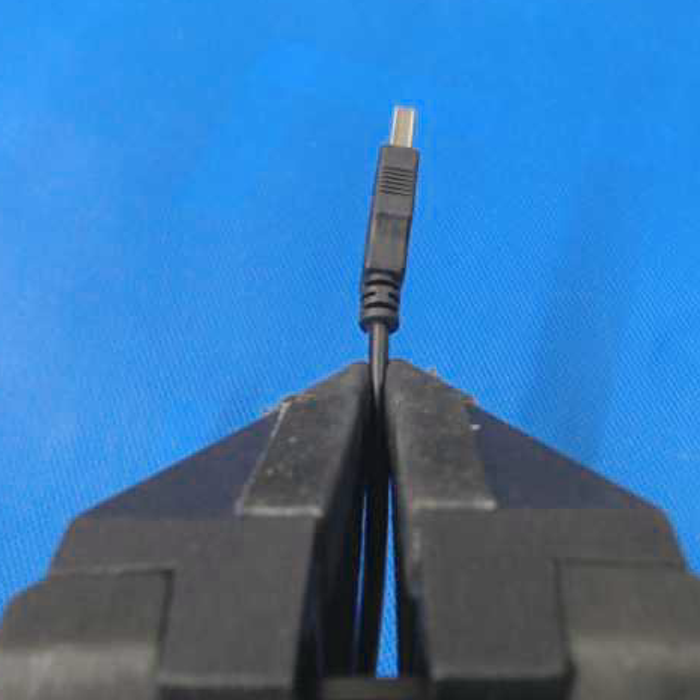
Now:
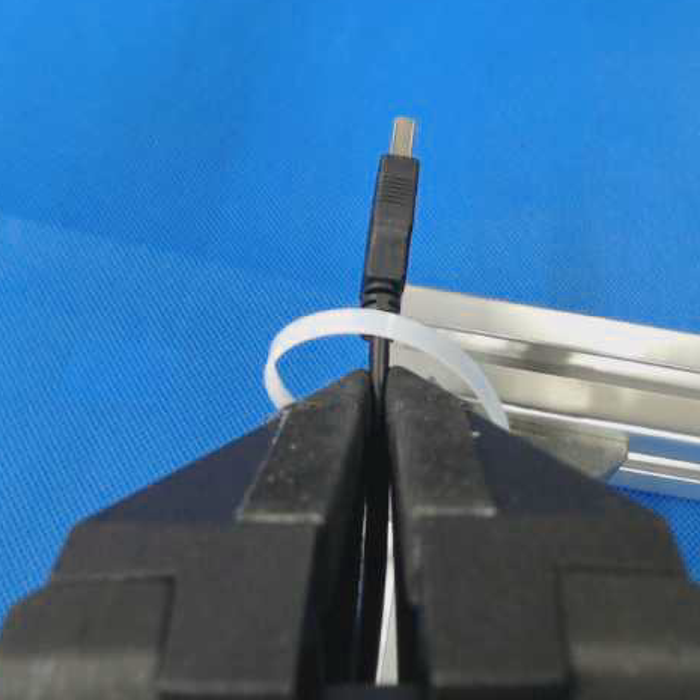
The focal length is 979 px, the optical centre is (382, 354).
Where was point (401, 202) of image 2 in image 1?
moved
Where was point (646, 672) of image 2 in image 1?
on the gripper
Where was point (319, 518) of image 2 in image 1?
on the gripper
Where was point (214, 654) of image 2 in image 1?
on the gripper
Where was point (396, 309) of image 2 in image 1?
moved
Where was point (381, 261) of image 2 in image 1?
moved
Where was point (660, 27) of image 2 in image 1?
out of view
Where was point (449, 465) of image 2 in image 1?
on the gripper
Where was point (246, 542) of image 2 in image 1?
on the gripper
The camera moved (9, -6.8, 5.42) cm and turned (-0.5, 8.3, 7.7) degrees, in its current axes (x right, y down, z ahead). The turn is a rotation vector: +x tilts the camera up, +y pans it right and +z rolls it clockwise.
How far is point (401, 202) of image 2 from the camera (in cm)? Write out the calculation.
In image 1: it moved, so can't triangulate
Depth: about 15.0 cm
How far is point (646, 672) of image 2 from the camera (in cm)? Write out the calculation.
In image 1: it moves with the camera, so can't triangulate
Depth: about 7.7 cm
